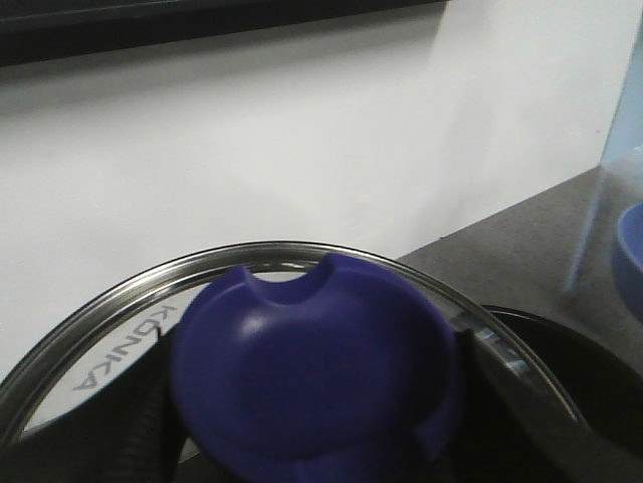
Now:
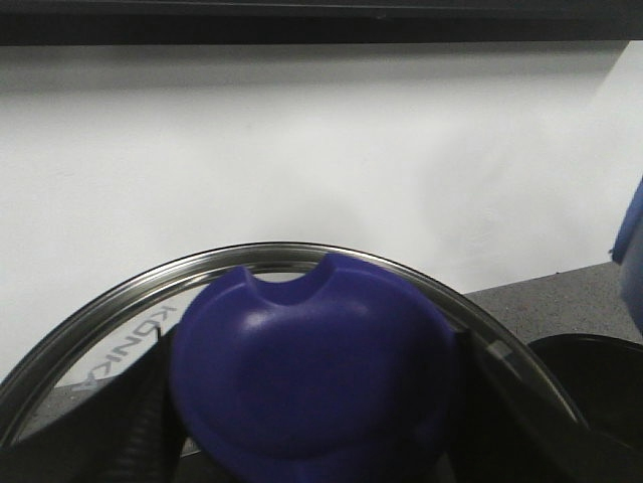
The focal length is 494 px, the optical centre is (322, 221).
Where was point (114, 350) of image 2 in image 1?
moved
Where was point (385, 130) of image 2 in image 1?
[215, 135]
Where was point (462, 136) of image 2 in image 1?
[304, 125]
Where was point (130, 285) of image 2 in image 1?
moved
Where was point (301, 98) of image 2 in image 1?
[103, 118]
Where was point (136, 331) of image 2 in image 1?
moved
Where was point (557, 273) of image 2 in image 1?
[440, 238]
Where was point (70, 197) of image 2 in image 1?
out of view
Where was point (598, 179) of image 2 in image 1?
[454, 141]
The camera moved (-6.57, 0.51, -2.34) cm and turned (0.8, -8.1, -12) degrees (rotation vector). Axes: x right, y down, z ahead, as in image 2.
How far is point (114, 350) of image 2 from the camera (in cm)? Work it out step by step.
Same point in image 1: it moved, so can't triangulate
Depth by eye: about 15.4 cm
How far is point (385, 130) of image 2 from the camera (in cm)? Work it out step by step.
Same point in image 1: (215, 135)
Lens distortion: small
Corrected for the turn = (215, 135) rotated by (-0.8, 8.1, 12) degrees = (305, 131)
Shift in x = 305 - 385 = -80 px
Pixels from centre = 305 - 322 = -17 px
Depth = (focal length * move right - pixels from centre * move ahead) / shift = (494 * (-6.57) - (-17) * (-2.34)) / (-80) = (-3245.58 - 39.78) / (-80) = -3285.36 / (-80) = 41.1 cm
